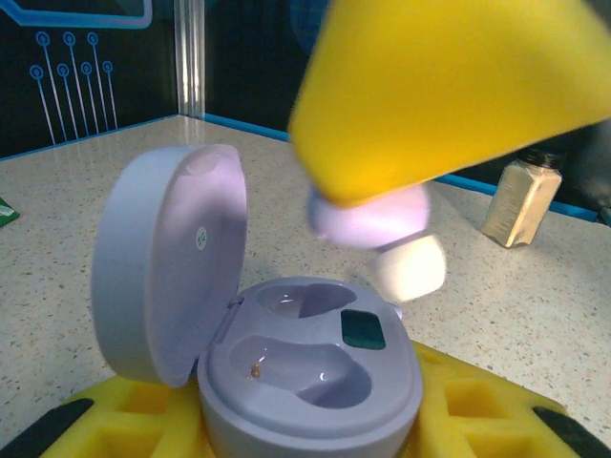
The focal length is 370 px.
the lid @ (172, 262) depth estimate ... 2.4 in
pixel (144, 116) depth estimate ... 26.2 in
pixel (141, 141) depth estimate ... 21.6 in
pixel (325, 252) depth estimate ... 13.8 in
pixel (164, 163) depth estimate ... 2.1 in
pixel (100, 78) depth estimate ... 22.2 in
